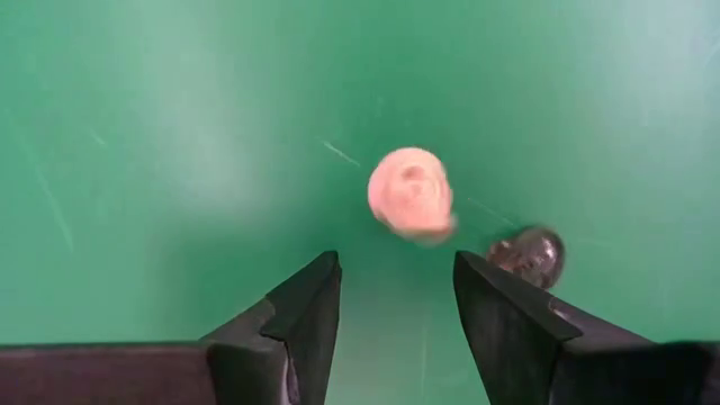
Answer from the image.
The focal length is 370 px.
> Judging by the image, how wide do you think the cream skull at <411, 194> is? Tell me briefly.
About 0.027 m, judging by the image.
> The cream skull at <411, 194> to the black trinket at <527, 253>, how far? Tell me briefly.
About 0.042 m.
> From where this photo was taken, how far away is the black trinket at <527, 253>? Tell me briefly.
Roughly 0.118 m from the viewpoint.
